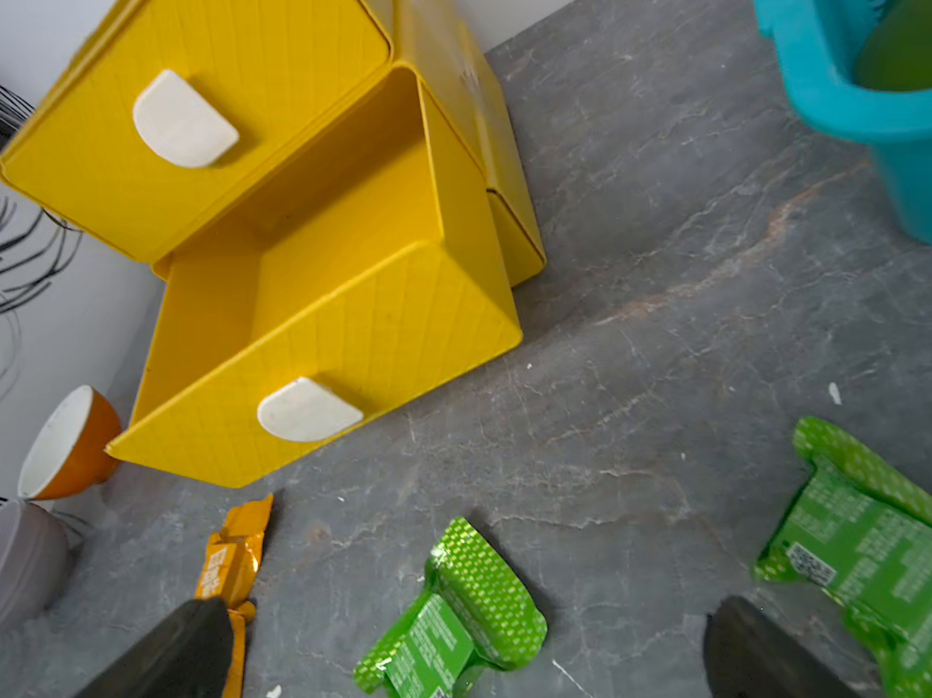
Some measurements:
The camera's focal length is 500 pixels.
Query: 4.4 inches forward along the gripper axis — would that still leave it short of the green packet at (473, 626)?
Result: No.
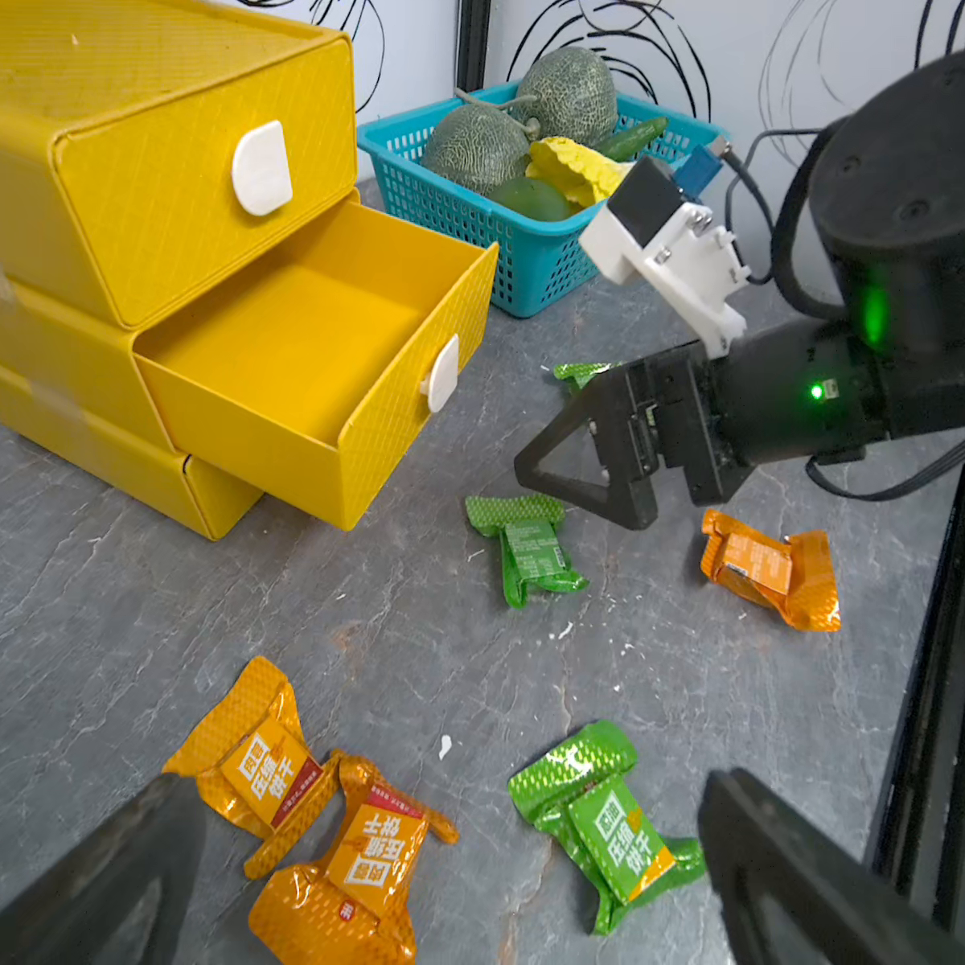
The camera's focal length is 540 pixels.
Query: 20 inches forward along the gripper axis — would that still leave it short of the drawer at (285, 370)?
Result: No.
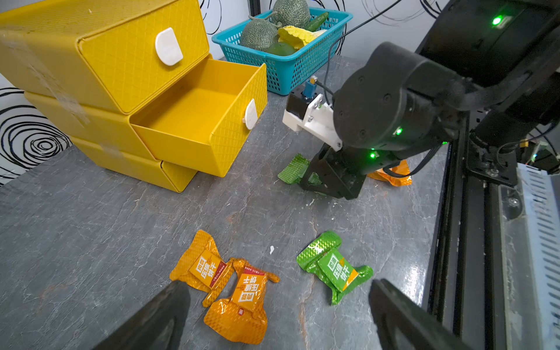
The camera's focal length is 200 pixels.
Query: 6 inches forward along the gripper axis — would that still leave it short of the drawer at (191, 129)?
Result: Yes.
